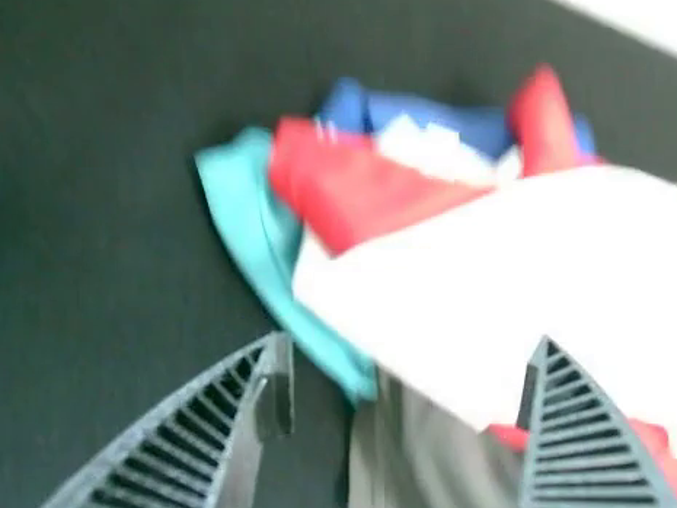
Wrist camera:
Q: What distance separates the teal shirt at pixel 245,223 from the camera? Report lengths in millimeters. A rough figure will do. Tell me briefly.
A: Somewhere near 362mm.
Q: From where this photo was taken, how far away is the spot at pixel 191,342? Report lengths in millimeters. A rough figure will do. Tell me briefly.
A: Approximately 331mm.
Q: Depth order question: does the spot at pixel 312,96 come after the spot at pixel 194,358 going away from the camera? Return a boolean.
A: true
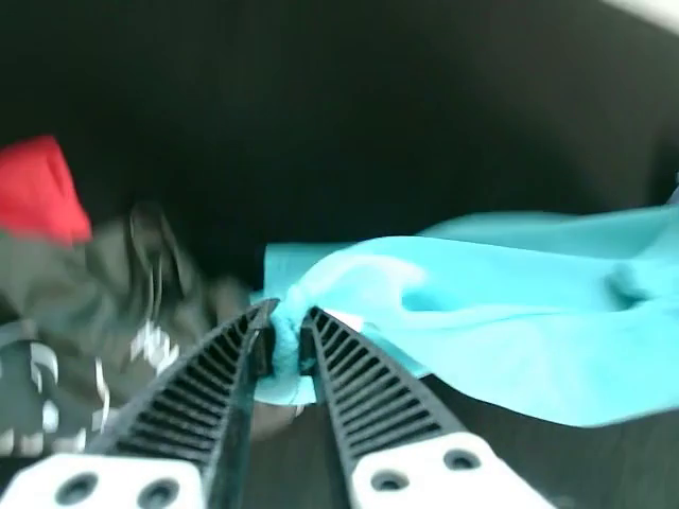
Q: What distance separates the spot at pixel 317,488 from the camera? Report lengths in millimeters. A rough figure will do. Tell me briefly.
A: Somewhere near 309mm.
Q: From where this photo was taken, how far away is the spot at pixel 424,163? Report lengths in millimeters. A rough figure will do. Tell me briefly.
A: Approximately 356mm.
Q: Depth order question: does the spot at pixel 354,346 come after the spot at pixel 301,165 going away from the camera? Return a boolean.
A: false
